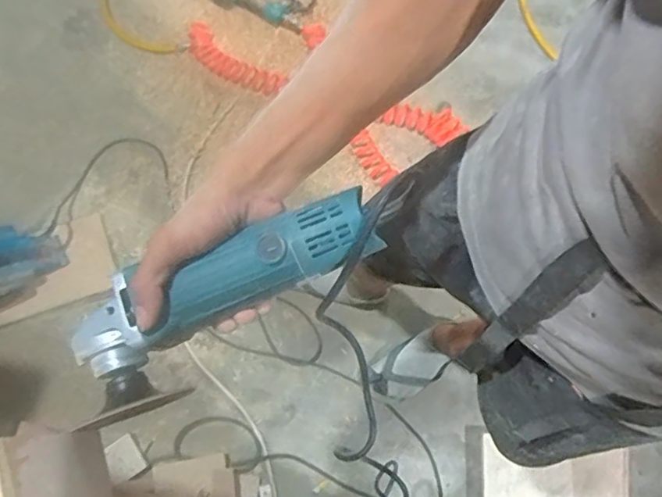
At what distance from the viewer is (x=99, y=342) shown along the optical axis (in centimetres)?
43.3

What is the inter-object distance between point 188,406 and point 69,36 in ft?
3.552

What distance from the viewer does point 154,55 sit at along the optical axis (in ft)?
5.226

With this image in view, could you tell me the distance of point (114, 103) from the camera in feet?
5.022

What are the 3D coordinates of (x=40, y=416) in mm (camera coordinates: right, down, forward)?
(-643, 373, 1268)

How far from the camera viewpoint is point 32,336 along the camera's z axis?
134.7cm

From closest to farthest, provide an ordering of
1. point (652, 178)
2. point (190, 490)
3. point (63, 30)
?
point (652, 178)
point (190, 490)
point (63, 30)

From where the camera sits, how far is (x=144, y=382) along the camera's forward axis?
437mm

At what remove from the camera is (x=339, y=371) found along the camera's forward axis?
1348mm

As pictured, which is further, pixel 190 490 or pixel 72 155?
pixel 72 155

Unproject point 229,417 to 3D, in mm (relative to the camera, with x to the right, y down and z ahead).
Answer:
(-231, 386, 1308)

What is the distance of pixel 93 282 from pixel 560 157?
1.266 metres

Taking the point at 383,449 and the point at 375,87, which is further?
the point at 383,449

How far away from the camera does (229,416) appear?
4.295 ft

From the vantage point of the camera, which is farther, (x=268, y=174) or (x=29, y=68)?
(x=29, y=68)

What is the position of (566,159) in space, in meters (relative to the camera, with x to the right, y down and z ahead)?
(0.155, -0.058, 0.377)

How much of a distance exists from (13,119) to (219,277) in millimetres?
1366

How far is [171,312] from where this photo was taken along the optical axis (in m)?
0.421

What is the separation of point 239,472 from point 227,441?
0.236ft

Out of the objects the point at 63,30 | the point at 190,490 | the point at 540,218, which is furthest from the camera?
the point at 63,30

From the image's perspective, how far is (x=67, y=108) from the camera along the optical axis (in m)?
1.526

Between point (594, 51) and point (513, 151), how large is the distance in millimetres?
102

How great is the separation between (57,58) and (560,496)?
166.2cm
